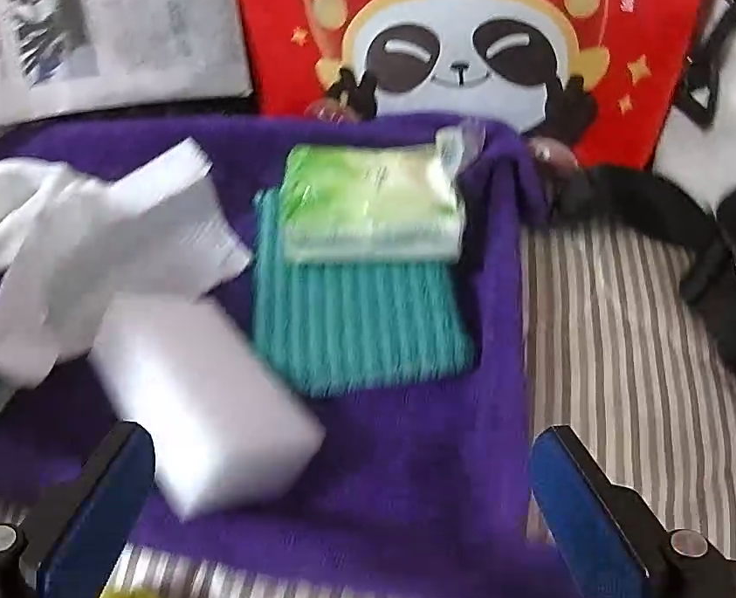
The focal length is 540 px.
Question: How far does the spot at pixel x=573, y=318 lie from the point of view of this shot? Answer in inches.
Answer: 9.4 inches.

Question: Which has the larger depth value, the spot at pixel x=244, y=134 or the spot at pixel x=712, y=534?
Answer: The spot at pixel x=244, y=134.

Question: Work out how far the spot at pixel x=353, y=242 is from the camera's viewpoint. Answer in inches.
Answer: 8.5 inches.

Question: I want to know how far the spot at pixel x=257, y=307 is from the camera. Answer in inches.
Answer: 8.8 inches.

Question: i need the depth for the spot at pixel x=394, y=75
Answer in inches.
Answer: 9.9 inches.

